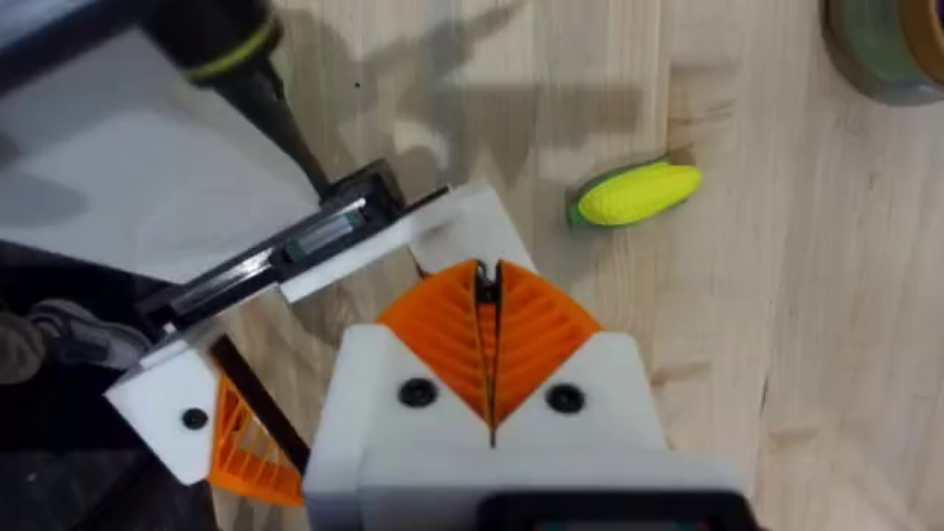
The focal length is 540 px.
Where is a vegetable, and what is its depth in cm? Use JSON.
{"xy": [634, 192], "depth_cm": 35.2}
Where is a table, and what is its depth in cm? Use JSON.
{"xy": [738, 368], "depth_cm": 41.7}
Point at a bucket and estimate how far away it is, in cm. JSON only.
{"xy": [893, 43], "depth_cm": 29.6}
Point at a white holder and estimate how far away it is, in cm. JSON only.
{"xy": [441, 221], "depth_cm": 20.0}
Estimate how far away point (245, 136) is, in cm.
14.8
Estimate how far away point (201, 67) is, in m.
0.090
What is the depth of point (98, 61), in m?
0.097
